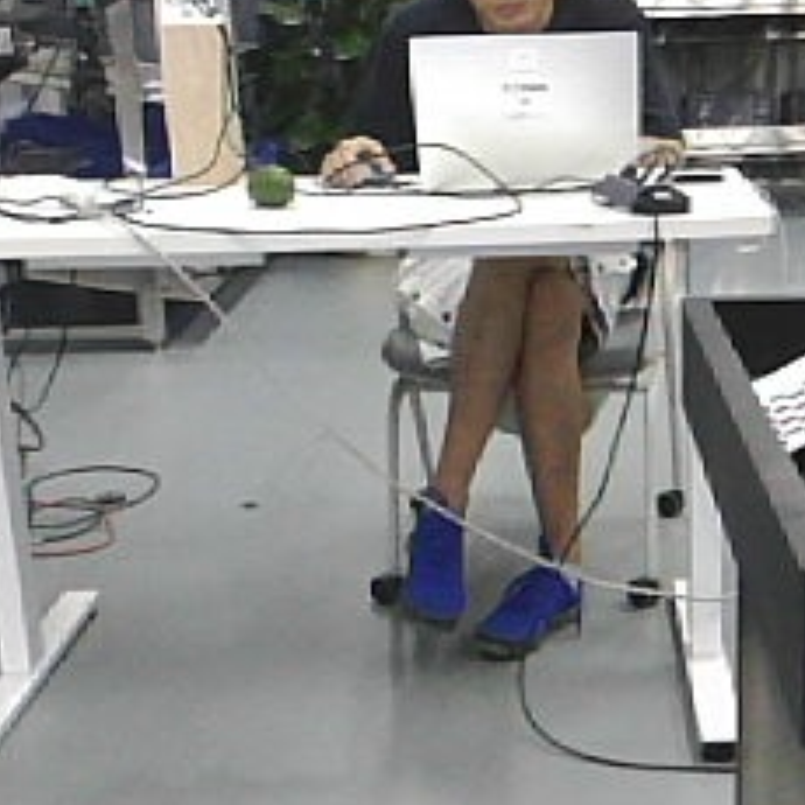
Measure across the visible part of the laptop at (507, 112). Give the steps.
True size ≈ 31.9 cm
Endpoints: (415, 115), (639, 108)
Apparent size = √((639 − 415)² + (115 − 108)²) = 224 px
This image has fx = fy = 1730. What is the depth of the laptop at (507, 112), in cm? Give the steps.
Depth = focal length × true size / apparent size = 1730 × 31.9 / 224 = 246.4 cm
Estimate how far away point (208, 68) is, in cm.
266.9
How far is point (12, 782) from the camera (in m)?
2.46
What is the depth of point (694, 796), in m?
2.37
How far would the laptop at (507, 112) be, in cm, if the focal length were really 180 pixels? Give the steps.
Depth = focal length × true size / apparent size = 180 × 31.9 / 224 = 25.6 cm
